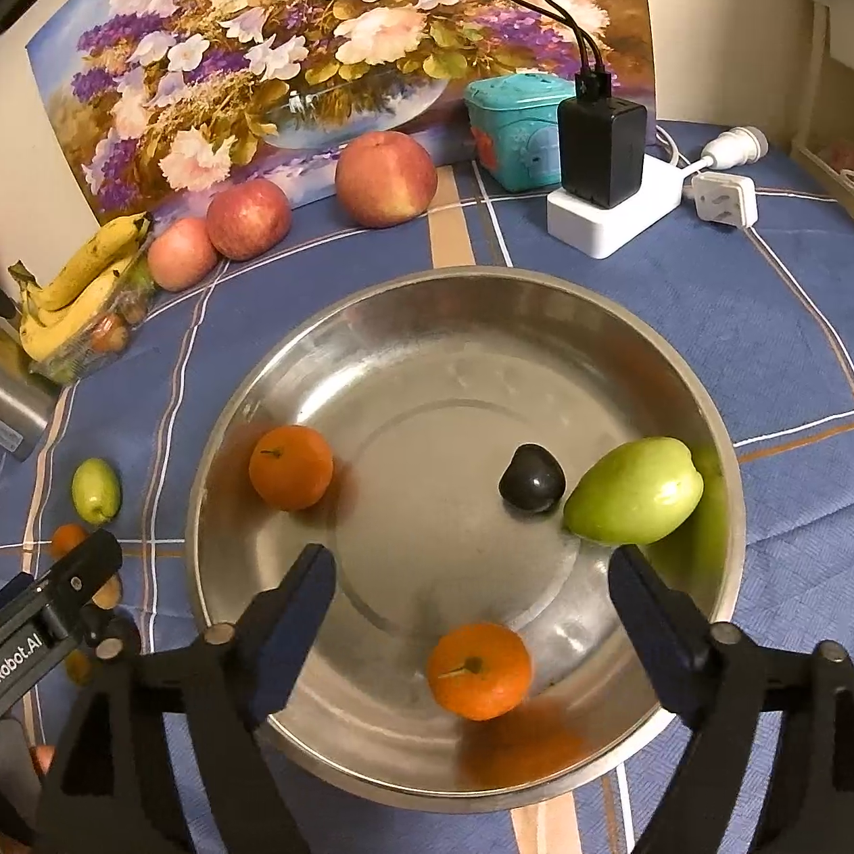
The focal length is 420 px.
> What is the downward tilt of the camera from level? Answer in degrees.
59 degrees
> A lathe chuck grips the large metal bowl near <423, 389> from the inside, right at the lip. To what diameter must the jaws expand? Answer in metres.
0.220 m
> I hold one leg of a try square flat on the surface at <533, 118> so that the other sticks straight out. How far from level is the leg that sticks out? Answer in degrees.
0 degrees
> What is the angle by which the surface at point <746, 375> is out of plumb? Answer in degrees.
90 degrees
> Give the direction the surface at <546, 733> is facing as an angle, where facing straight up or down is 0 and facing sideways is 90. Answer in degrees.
54 degrees
